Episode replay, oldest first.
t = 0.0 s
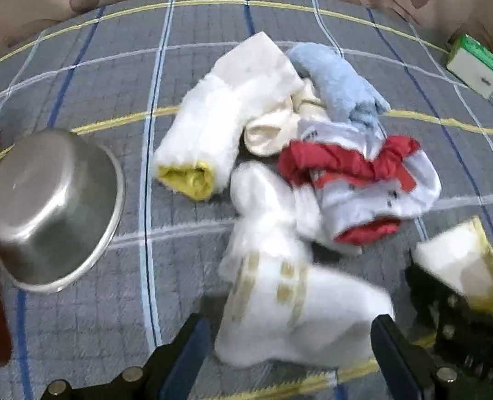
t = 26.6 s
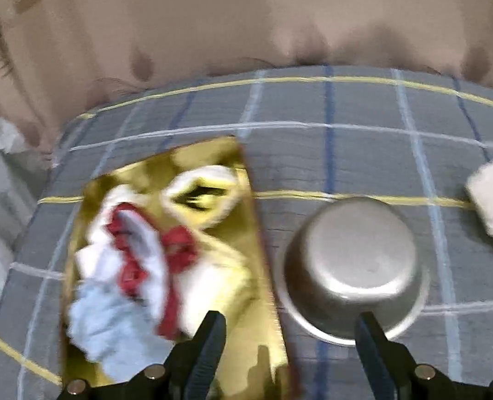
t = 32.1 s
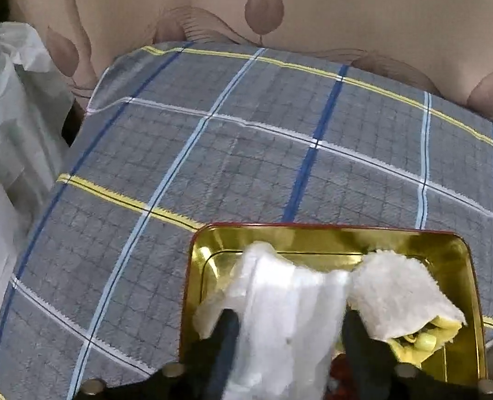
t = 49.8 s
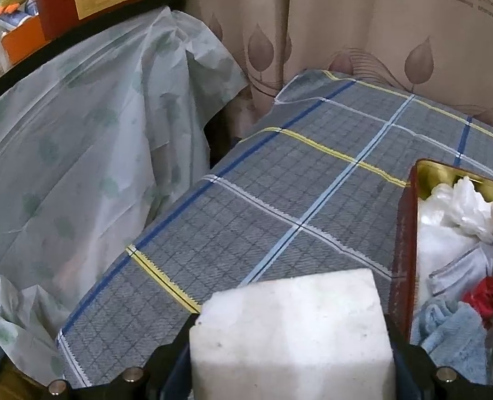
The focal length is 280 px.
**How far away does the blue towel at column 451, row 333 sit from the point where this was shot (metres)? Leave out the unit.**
0.106

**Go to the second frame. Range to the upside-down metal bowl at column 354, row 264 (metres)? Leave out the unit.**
0.173

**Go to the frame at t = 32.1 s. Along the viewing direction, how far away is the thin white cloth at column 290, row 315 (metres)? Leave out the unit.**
0.122

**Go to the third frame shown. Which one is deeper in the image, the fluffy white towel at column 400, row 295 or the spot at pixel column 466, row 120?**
spot at pixel column 466, row 120

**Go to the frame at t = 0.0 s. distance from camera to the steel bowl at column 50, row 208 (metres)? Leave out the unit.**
0.138

